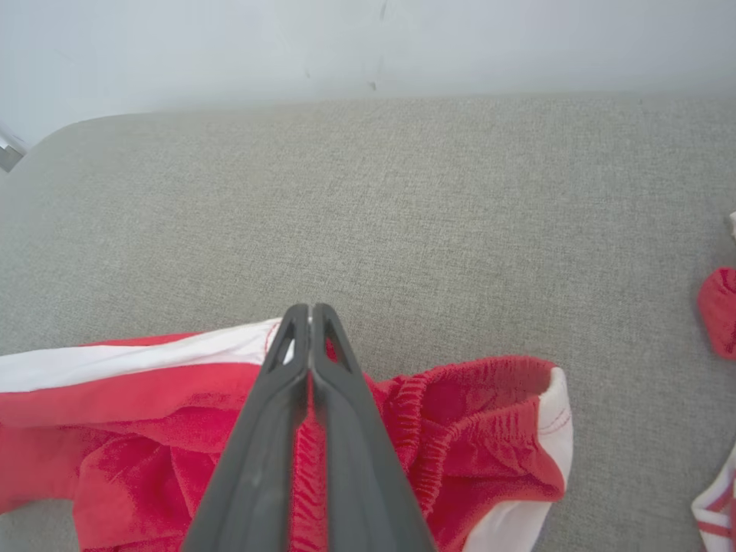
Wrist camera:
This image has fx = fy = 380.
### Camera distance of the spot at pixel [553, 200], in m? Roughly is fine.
Roughly 0.23 metres.

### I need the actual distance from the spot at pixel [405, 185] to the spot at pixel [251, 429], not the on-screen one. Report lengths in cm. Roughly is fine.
Roughly 22 centimetres.

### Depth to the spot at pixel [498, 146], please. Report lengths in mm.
Roughly 262 millimetres.

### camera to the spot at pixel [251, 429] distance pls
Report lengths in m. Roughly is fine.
Roughly 0.06 metres.

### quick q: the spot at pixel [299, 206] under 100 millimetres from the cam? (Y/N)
N.

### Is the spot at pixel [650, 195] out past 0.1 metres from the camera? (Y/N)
Y.

